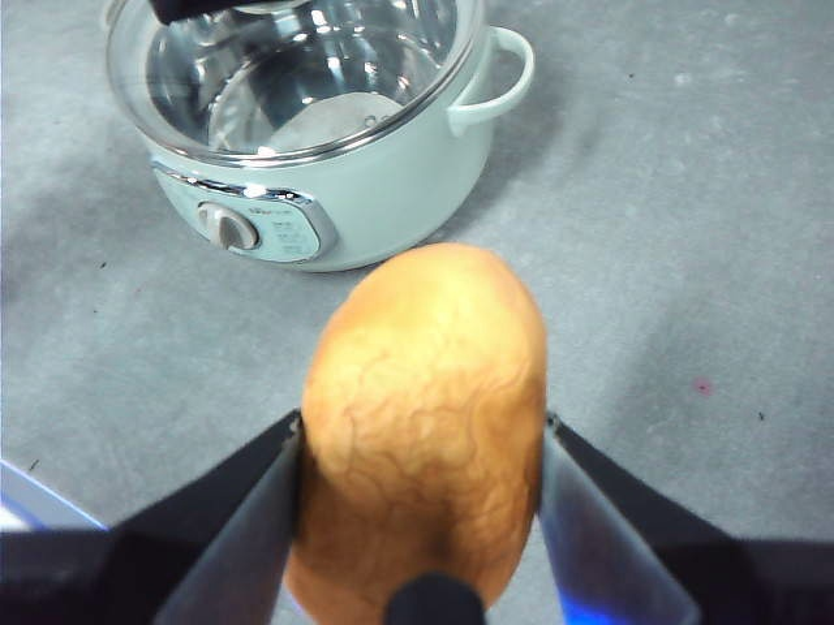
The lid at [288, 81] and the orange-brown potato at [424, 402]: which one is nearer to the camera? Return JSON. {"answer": "orange-brown potato"}
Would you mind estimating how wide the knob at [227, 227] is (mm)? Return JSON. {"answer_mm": 40}
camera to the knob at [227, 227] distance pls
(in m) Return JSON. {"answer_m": 0.363}
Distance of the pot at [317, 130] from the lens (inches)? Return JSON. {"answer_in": 18.7}
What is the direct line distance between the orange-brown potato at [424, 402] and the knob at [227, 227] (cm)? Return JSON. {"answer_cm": 29.6}
